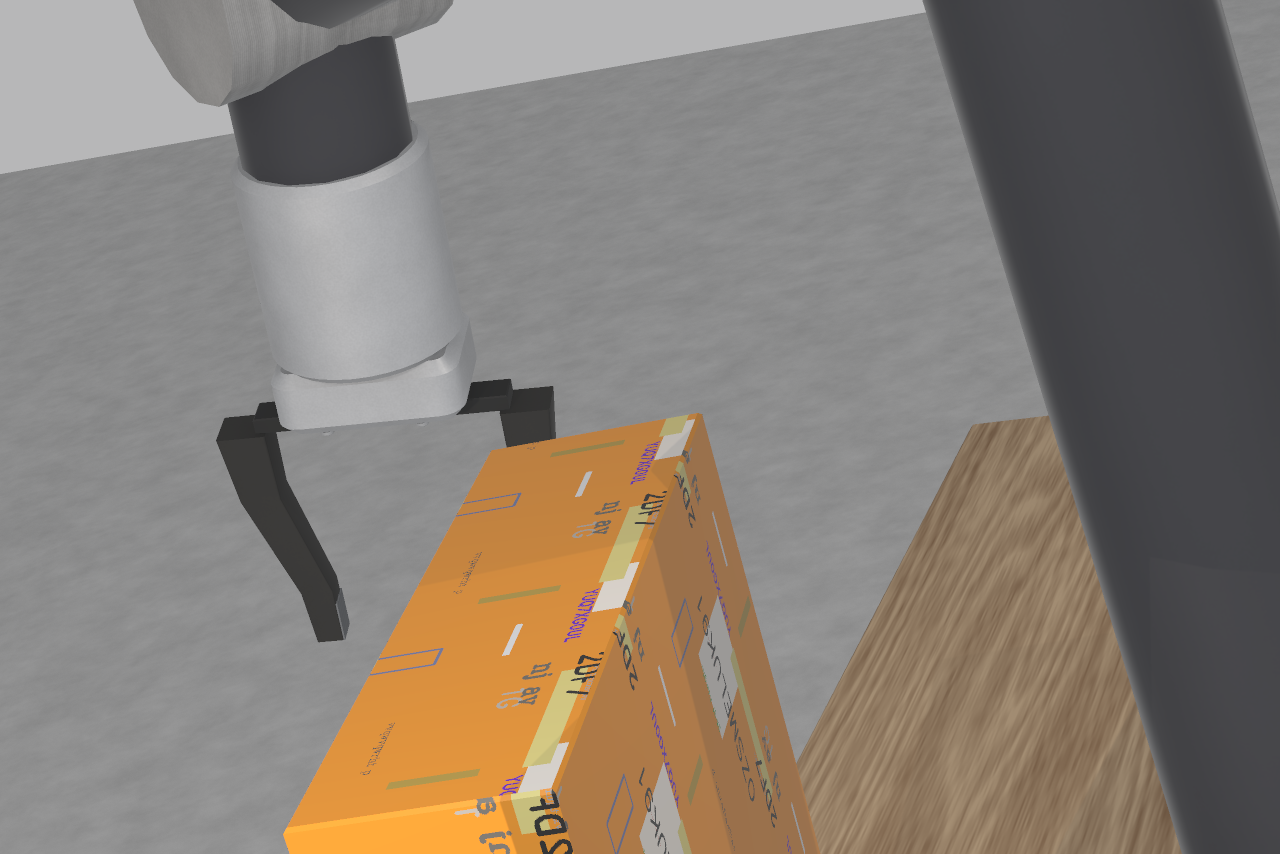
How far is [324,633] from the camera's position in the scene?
3.552 feet

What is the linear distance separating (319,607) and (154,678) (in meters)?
2.300

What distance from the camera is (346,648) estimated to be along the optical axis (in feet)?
10.702

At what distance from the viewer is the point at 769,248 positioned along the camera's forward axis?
13.915ft

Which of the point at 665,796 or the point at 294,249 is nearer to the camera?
the point at 665,796

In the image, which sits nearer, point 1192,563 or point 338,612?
point 1192,563

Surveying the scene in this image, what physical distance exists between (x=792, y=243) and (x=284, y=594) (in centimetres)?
110.7

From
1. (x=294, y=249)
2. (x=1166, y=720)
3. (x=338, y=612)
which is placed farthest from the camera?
(x=338, y=612)

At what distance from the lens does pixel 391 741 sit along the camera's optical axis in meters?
0.565

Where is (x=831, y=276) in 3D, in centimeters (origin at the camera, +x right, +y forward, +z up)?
(26.5, 404.7, 20.9)

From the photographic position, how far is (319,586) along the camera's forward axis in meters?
1.072

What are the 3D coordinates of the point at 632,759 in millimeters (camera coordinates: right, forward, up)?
(-1, 582, -66)

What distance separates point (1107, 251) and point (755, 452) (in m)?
2.898

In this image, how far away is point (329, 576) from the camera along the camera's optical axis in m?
1.075

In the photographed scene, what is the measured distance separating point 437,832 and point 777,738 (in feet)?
0.616

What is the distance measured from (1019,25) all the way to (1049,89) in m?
0.014

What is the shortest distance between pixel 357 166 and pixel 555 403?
2.886m

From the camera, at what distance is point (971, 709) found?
1.148 meters

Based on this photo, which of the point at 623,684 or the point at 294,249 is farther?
the point at 294,249

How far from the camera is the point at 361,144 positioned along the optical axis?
0.962 meters

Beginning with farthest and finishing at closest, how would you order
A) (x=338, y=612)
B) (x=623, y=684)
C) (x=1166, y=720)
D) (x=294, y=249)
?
(x=338, y=612)
(x=294, y=249)
(x=1166, y=720)
(x=623, y=684)

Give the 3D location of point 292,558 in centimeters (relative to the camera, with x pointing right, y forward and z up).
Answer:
(-12.7, 106.6, -4.8)

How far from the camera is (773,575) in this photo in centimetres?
314.5
